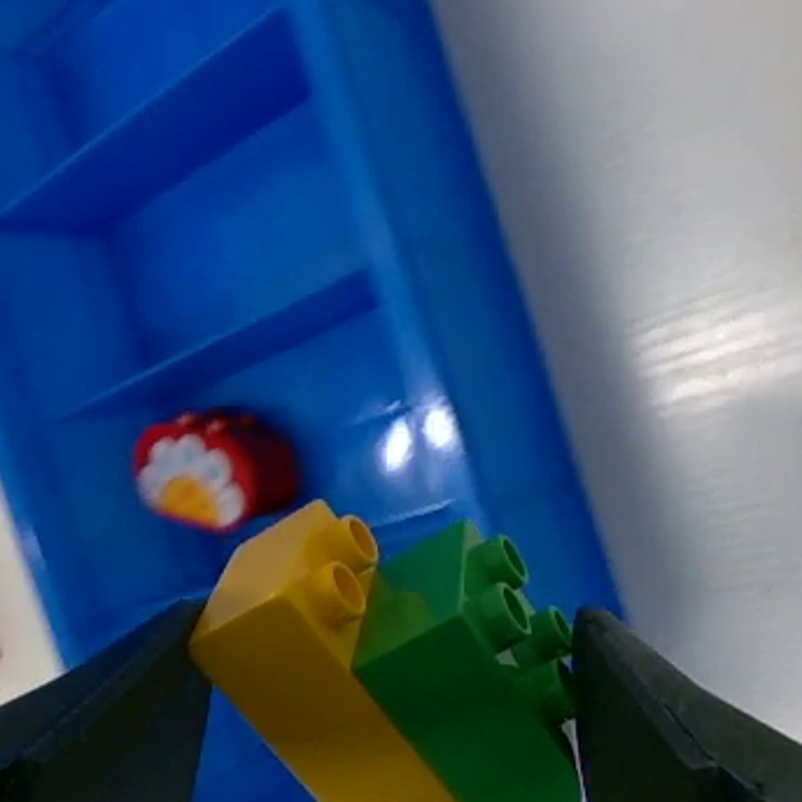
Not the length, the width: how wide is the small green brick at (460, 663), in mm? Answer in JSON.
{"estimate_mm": 28}
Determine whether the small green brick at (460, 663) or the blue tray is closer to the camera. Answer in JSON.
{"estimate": "small green brick"}
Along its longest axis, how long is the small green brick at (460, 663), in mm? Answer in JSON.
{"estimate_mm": 46}
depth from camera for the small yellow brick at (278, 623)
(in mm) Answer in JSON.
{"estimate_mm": 128}
